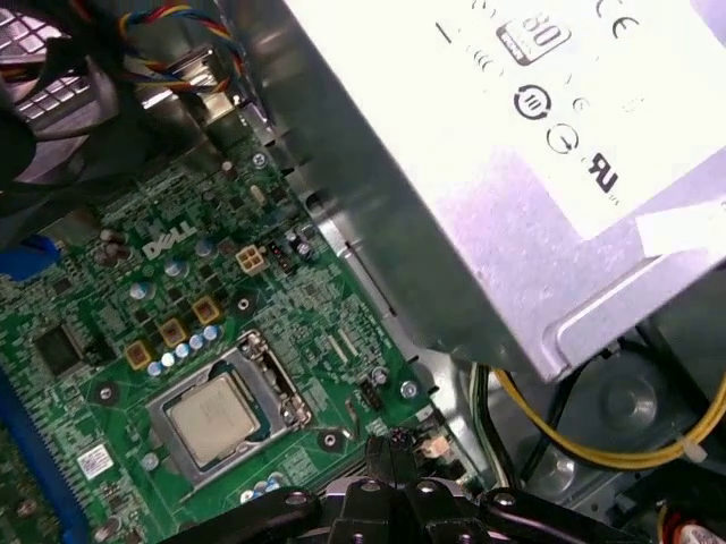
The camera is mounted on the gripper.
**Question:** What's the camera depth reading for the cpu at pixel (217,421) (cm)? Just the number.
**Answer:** 20

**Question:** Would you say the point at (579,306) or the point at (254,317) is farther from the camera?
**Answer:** point at (254,317)

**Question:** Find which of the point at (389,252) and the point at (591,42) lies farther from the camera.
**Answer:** point at (389,252)

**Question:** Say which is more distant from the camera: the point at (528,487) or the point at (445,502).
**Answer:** point at (528,487)

